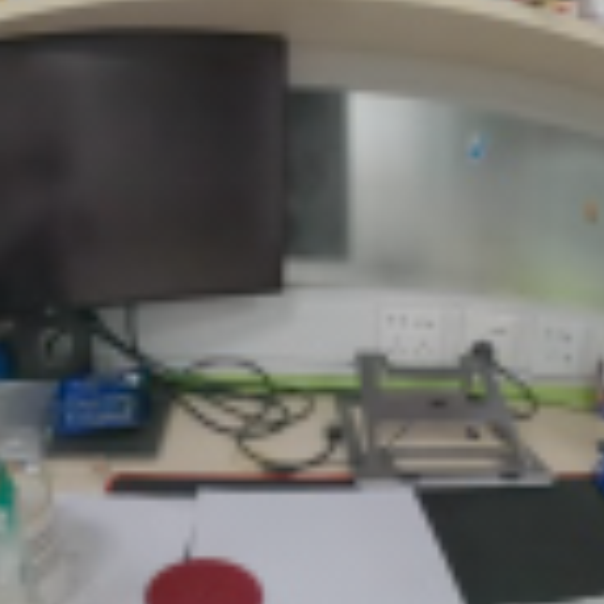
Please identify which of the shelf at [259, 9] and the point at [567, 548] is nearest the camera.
The point at [567, 548].

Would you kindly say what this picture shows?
It shows a cluttered desk with a monitor, loose cables, a metal stand and white sheets, in front of a wall with power sockets.

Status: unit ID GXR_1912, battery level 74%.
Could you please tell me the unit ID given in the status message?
The unit ID is GXR_1912.

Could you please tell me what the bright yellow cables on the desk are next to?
The cables are black, not yellow; they're beside a grey stand.

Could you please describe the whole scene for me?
This is a blurry view of a desk with a dark monitor at the left, tangled black cables and a grey metal stand near the wall sockets. White sheets lie at the front with a round red object over them, and a blue item sits below the monitor. A pale shelf runs across the top, above a frosted-looking panel.

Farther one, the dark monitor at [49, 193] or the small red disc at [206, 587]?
The dark monitor.

